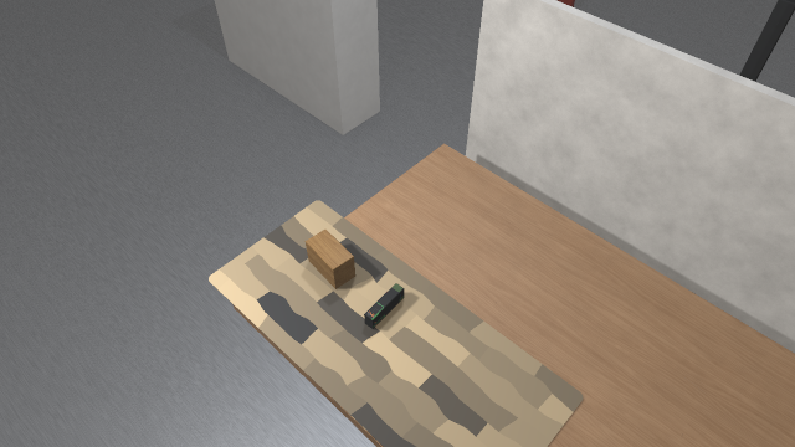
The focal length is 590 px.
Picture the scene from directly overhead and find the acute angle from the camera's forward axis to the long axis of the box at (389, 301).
40°

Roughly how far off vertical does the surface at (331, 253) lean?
90°

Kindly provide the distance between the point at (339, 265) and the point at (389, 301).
10.6 cm

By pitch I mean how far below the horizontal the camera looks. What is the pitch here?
49°

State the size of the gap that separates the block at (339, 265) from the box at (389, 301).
7.9 cm

